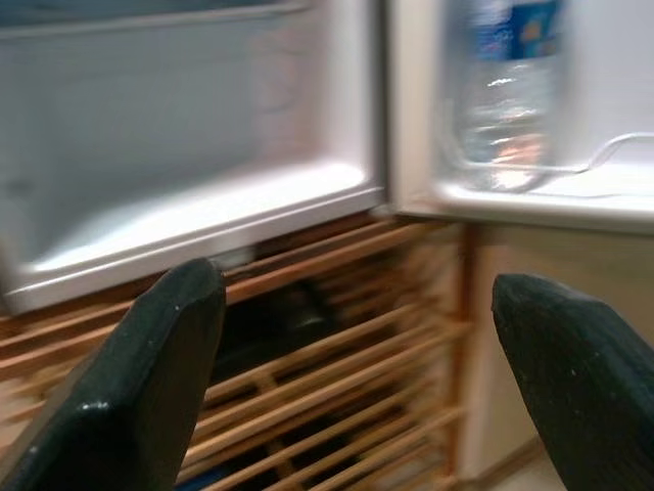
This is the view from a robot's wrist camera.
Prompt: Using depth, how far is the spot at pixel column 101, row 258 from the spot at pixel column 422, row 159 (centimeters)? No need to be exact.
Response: 29cm

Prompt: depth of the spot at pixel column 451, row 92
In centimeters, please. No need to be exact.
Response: 30cm

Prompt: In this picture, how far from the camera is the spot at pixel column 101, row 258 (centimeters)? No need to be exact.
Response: 37cm

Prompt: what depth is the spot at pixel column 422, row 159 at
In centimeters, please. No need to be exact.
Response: 32cm

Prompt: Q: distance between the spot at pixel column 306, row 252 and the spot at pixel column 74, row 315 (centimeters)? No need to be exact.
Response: 21cm

